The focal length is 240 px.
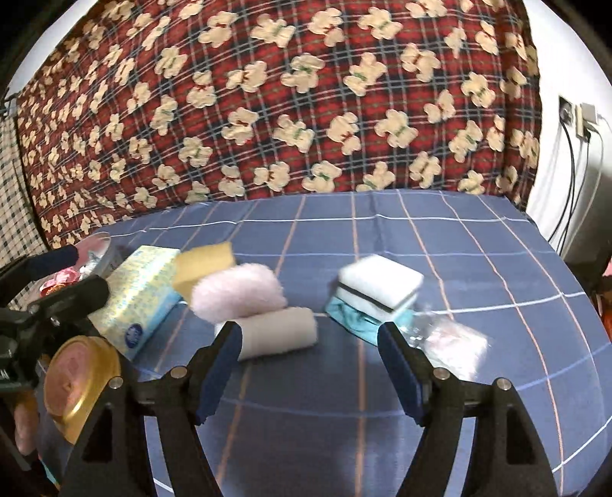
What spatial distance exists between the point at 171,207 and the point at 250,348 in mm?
479

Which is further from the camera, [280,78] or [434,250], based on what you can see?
[280,78]

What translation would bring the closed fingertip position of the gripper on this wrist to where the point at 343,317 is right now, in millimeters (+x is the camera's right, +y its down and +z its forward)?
(28, 10, 66)

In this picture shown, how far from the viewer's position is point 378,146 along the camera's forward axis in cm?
37.7

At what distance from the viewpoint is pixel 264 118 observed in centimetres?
35.6

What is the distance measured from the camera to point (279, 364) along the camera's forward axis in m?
0.177

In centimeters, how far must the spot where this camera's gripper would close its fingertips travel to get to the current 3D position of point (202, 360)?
6.7

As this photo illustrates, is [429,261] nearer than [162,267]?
No

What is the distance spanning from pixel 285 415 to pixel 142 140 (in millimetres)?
553

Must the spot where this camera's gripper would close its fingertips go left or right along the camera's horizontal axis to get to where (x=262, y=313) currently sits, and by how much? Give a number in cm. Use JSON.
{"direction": "left", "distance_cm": 3.7}

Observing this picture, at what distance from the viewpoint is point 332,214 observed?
368 mm

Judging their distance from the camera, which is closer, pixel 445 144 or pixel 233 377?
pixel 233 377

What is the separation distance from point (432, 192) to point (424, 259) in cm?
22.2

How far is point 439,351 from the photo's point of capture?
149 mm

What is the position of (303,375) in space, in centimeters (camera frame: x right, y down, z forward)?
(-0.4, 8.7, 16.7)

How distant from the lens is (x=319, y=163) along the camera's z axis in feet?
1.359

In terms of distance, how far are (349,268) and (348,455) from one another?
0.146 metres

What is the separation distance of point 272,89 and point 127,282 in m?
0.365

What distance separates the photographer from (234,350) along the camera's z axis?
9.6 cm

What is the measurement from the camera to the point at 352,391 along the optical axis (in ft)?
0.500

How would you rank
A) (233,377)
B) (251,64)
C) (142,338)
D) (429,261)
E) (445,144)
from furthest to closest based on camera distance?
(445,144) → (251,64) → (429,261) → (142,338) → (233,377)

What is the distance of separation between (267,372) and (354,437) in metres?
0.085

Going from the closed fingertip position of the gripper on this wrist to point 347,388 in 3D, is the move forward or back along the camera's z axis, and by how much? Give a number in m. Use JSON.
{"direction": "forward", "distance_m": 0.026}

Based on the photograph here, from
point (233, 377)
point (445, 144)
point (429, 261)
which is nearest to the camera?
point (233, 377)

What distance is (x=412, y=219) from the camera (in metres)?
0.331

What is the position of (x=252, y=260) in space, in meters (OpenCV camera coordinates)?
(-0.071, -0.004, 0.293)

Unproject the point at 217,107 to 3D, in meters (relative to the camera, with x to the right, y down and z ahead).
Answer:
(-0.167, -0.284, 0.334)
